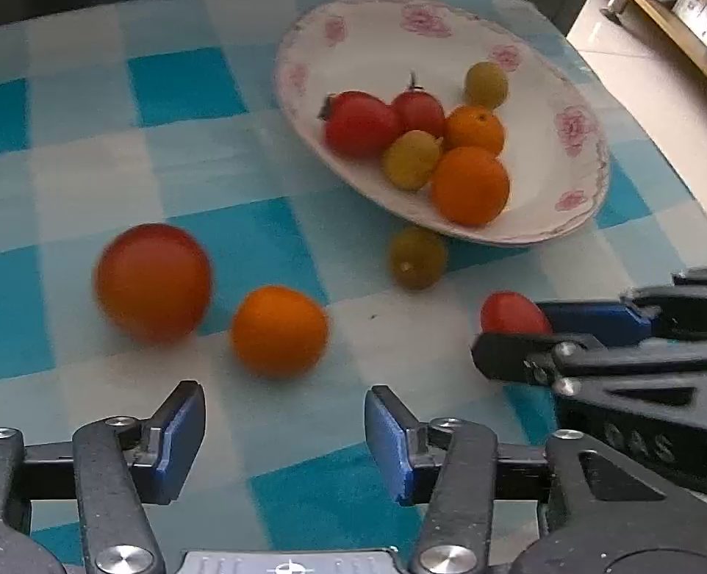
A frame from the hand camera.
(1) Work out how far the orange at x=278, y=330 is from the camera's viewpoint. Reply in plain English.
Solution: 186 millimetres from the camera.
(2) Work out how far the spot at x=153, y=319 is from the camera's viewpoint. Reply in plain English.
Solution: 175 millimetres from the camera.
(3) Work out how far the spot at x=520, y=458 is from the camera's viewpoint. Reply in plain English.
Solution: 98 millimetres from the camera.
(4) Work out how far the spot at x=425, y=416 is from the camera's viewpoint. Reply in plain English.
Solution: 212 millimetres from the camera.
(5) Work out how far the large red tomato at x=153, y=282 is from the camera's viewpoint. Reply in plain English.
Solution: 174 millimetres from the camera.
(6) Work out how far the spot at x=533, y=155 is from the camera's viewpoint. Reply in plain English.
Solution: 296 millimetres from the camera.
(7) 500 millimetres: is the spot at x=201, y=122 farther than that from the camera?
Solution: no
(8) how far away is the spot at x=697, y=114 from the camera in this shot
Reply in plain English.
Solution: It's roughly 1081 millimetres from the lens.
